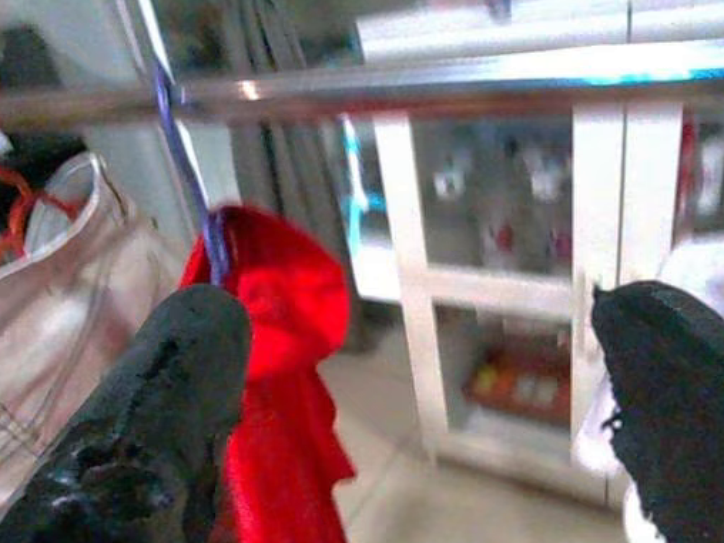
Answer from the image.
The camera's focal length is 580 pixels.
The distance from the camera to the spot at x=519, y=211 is 0.909 m.
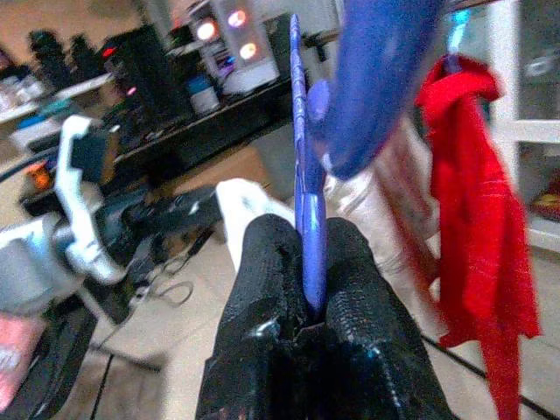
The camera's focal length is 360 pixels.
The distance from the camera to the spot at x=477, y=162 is 0.420 m.
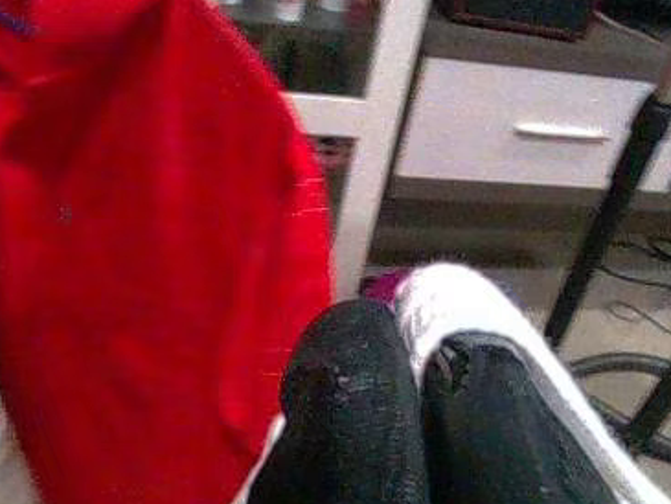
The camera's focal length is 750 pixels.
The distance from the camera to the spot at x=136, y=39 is 0.396 m.
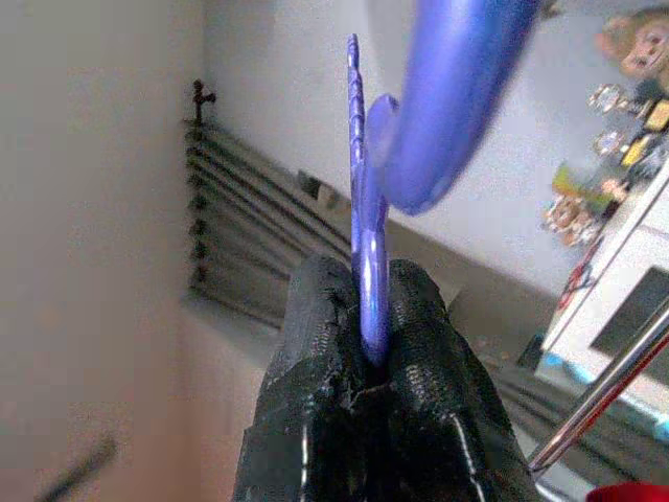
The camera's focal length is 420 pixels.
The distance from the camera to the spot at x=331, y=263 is 0.079 m.
